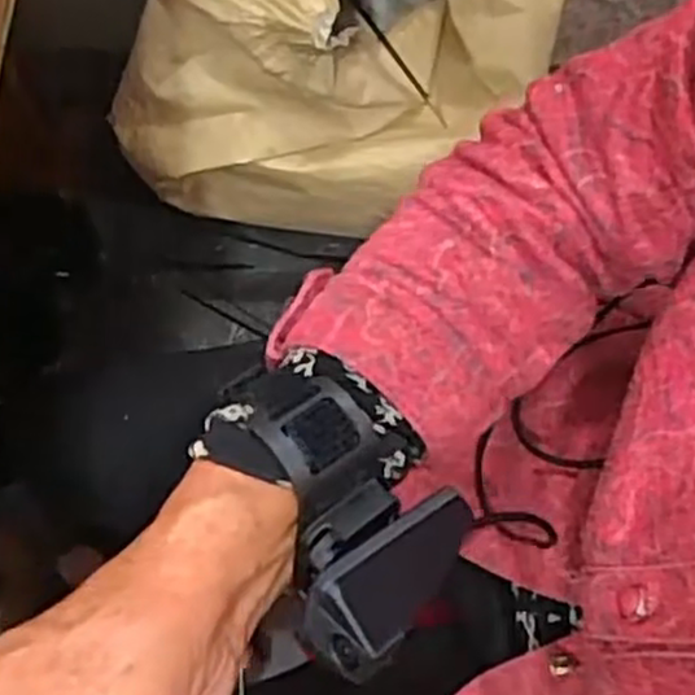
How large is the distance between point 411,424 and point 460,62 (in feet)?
2.024

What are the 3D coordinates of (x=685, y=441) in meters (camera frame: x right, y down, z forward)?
(0.116, 0.032, 0.319)

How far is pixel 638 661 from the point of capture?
315 mm

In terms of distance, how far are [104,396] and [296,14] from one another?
32.6 centimetres

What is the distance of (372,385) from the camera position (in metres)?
0.301

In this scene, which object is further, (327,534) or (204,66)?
(204,66)

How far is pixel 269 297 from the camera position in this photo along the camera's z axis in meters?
1.174

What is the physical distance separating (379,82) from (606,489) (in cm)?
56.6

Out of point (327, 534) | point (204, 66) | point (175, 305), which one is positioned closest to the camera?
point (327, 534)

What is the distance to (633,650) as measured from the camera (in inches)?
12.43

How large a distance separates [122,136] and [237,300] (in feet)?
1.039

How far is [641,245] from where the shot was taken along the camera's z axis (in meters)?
0.326

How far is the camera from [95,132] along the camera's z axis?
1.183 metres

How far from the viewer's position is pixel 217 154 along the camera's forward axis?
2.796ft

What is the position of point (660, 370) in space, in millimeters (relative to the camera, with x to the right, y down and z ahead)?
(113, 8, 333)

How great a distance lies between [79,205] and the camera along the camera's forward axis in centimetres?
112.2

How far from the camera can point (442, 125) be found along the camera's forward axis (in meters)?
0.878

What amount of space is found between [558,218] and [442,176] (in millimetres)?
45

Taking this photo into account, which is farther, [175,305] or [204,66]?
[175,305]

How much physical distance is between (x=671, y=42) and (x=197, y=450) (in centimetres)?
19.9

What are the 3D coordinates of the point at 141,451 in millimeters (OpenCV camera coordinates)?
(-140, 70, 611)

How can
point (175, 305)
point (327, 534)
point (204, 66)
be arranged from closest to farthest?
point (327, 534)
point (204, 66)
point (175, 305)
